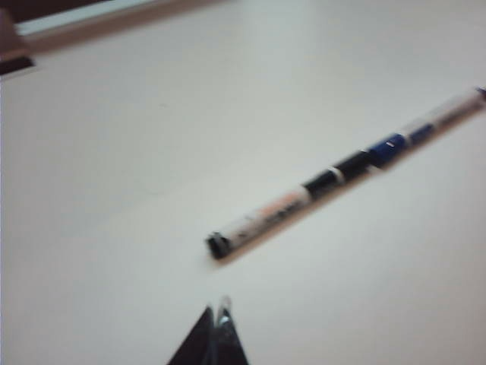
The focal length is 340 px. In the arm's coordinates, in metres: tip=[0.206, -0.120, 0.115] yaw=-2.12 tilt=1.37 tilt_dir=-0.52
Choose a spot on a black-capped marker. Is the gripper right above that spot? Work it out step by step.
Black-capped marker: pixel (292, 204)
Spot straight below the gripper: below the picture
Offset right in the picture: about 0.027 m
Offset up in the picture: about 0.125 m
Picture right, in the arm's axes = (cos(yaw), sin(yaw)) = (cos(-2.12), sin(-2.12)) = (-0.522, -0.853)
Picture up, in the arm's axes = (-sin(yaw), cos(yaw)) = (0.853, -0.522)
Move = offset right * picture right + offset up * picture up = 0.027 * (-0.522, -0.853) + 0.125 * (0.853, -0.522) = (0.093, -0.088) m
Target = tip + move = (0.206, -0.120) + (0.093, -0.088) = (0.299, -0.208) m
Distance to move = sqrt(0.093^2 + (-0.088)^2) = 0.128 m
Lined up (within 0.02 m)? 0.128 >= 0.02, so no
